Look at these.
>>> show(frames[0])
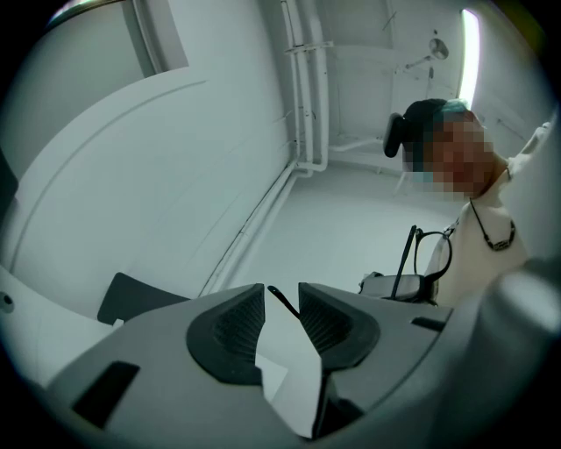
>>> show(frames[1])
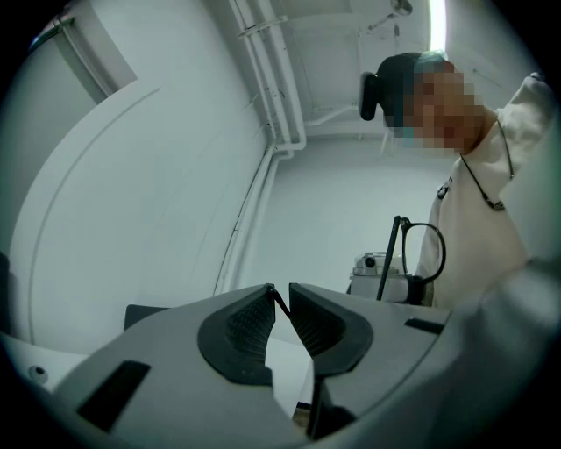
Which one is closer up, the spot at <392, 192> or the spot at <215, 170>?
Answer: The spot at <215, 170>
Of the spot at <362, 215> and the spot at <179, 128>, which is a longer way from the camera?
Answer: The spot at <362, 215>
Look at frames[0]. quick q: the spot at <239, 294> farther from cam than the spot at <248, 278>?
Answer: No
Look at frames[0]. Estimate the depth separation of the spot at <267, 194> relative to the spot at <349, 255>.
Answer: 21.0 centimetres
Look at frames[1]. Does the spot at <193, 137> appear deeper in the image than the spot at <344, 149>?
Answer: No
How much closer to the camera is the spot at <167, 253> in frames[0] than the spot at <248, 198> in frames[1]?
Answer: 67.7 centimetres
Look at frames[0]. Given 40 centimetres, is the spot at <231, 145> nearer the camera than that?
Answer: No
